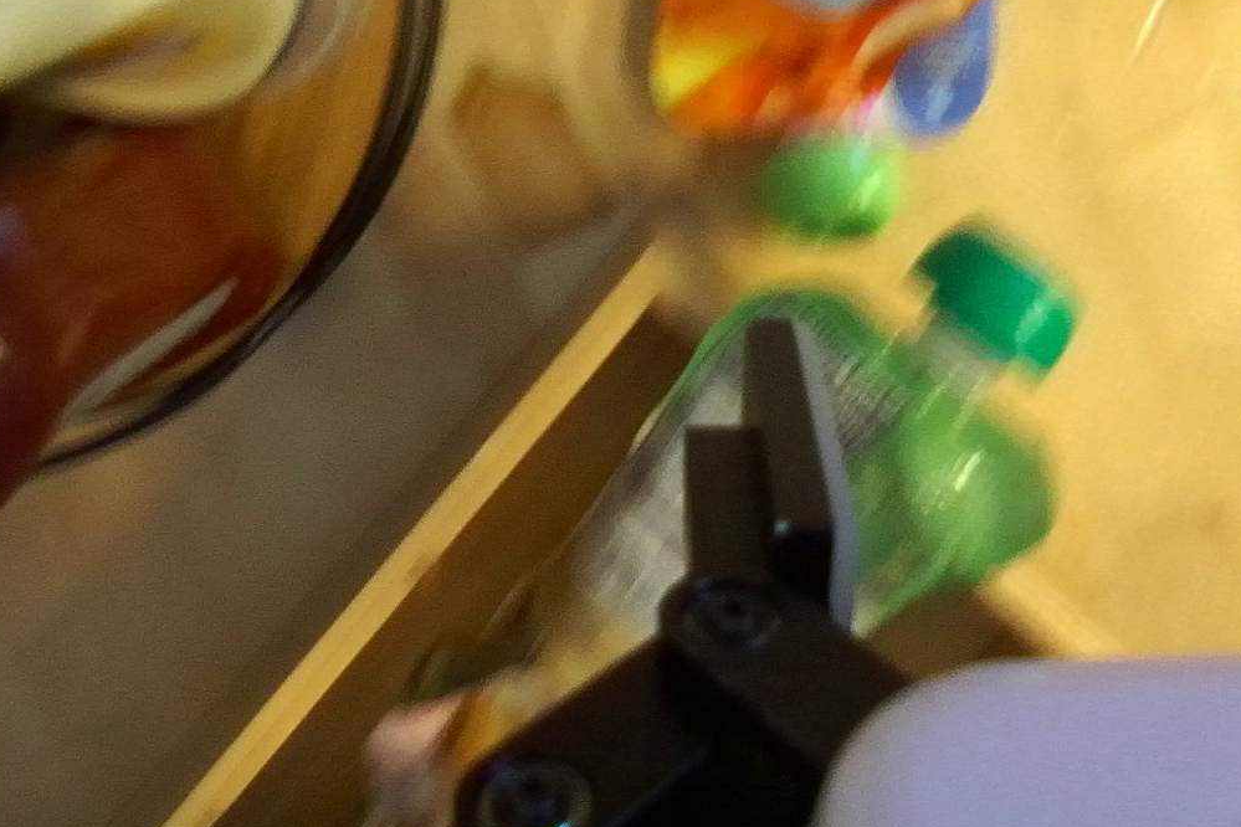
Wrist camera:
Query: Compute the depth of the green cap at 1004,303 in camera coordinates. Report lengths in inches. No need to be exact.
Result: about 9 in
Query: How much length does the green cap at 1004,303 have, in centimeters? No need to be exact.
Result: about 3 cm
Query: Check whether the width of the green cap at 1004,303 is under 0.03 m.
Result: yes
